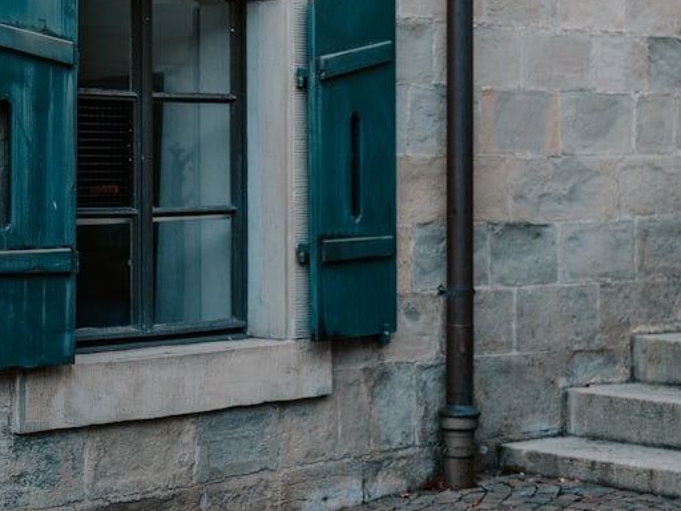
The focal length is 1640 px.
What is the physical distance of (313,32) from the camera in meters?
6.21

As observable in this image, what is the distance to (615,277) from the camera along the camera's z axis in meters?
7.37

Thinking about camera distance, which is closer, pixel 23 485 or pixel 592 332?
pixel 23 485

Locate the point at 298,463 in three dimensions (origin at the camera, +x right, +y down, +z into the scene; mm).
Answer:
(-159, 799, 6387)

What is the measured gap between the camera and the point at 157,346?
613cm

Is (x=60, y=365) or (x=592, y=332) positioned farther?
(x=592, y=332)

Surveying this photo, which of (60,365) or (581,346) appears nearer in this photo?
(60,365)

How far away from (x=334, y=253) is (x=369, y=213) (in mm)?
250

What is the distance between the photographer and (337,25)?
20.6 feet

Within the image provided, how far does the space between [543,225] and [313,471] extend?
1541 mm

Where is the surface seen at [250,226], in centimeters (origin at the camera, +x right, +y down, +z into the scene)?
(-35, -11, 638)

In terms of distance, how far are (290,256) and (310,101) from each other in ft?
1.94

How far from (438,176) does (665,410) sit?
1356 millimetres

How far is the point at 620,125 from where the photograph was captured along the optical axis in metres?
7.33

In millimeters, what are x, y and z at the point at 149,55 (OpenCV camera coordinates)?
(-705, -741, 6099)

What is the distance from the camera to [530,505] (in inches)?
254

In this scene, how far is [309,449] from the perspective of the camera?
21.1 feet

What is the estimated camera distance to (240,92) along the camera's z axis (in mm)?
6384

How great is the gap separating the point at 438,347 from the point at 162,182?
1.40 metres

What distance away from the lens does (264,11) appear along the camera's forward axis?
6309 mm

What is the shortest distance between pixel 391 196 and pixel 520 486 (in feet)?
4.32
